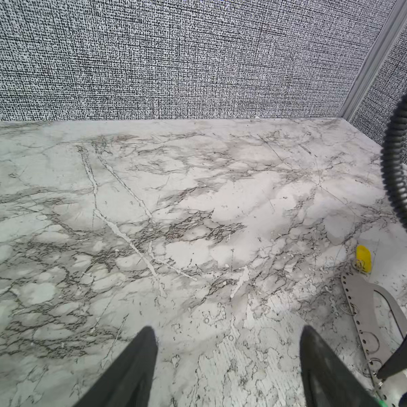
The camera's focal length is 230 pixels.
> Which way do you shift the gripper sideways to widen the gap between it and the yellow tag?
left
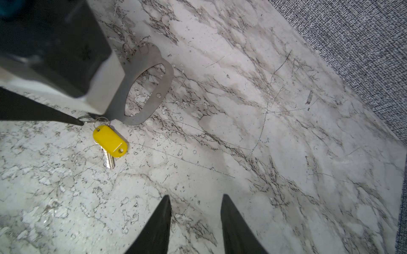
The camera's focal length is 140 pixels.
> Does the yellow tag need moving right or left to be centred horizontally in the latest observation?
right
